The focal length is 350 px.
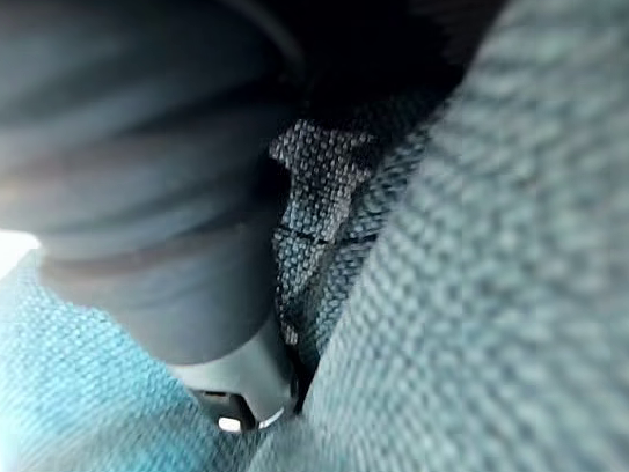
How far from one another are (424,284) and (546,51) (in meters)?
0.06

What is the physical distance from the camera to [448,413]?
0.08m

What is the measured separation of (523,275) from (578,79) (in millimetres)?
37

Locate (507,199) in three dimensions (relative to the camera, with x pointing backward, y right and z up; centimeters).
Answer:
(-7.4, 4.0, 0.8)

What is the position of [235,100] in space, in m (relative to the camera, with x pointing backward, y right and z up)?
(-0.092, -0.021, 0.036)

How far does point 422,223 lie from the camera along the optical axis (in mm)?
94

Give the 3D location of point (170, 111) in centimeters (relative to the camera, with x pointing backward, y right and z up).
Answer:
(-8.2, -3.4, 2.9)

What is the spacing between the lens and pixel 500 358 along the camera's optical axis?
67 millimetres

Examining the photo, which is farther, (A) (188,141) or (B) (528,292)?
(A) (188,141)

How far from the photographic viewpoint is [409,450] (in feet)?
0.28

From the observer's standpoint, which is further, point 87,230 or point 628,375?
point 87,230

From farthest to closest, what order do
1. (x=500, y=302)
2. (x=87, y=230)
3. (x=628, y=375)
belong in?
(x=87, y=230) → (x=500, y=302) → (x=628, y=375)

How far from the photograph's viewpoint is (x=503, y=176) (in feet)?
0.32

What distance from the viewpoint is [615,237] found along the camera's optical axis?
55 mm

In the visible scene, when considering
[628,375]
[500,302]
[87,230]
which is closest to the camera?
[628,375]

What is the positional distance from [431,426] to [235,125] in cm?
8.8

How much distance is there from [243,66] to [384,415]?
0.10m

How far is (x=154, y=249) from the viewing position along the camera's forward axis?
0.331 ft

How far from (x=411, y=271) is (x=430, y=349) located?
0.02 meters

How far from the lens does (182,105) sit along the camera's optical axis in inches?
3.26

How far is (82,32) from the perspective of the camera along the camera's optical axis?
0.236 feet

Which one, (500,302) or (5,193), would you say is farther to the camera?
(5,193)

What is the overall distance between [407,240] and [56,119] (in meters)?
0.09
